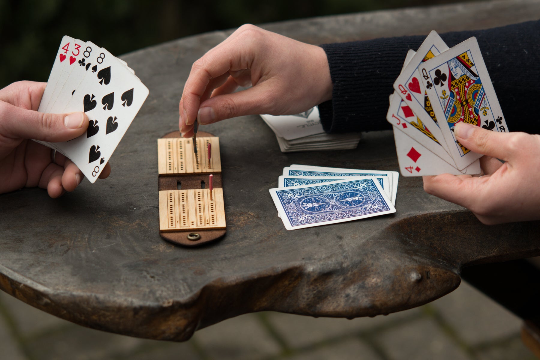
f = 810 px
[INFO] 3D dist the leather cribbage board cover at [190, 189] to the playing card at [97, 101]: 9.3 centimeters.
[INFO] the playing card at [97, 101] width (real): 7.0 centimeters.
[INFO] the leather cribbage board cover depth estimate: 60.4 centimeters.
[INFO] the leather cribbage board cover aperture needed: 4.7 centimeters.
